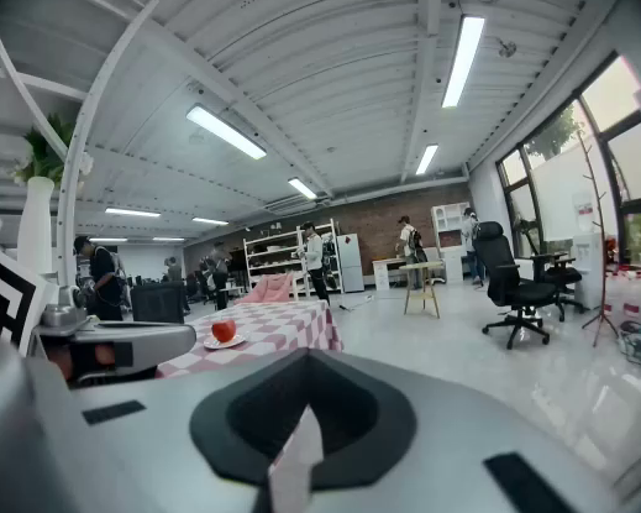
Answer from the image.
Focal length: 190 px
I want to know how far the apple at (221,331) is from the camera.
Approx. 1.7 ft

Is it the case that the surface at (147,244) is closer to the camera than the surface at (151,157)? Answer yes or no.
No

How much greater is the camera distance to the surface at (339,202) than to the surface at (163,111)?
Approx. 12.1 ft

